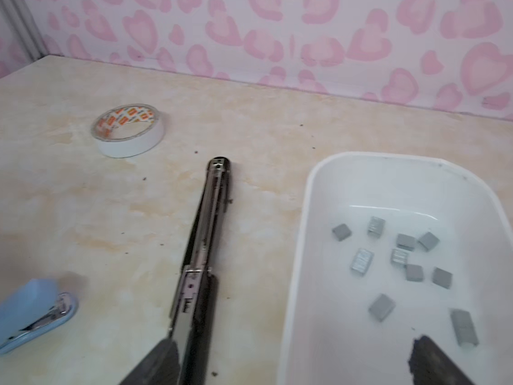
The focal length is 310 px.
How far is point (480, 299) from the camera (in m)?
0.250
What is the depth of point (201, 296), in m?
0.246
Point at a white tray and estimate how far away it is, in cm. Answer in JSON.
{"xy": [297, 285], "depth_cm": 20.3}
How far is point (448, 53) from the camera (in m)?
0.461
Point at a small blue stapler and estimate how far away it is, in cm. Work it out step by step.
Pixel: (22, 317)
Edge pixels: (11, 295), (34, 338)
Size in pixels = √((34 − 11)² + (338 − 295)²) = 49 px
Actual size ≈ 3.7 cm
Distance from the camera = focal length × actual size / size in pixels = 310 × 3.7 / 49 = 23.4 cm
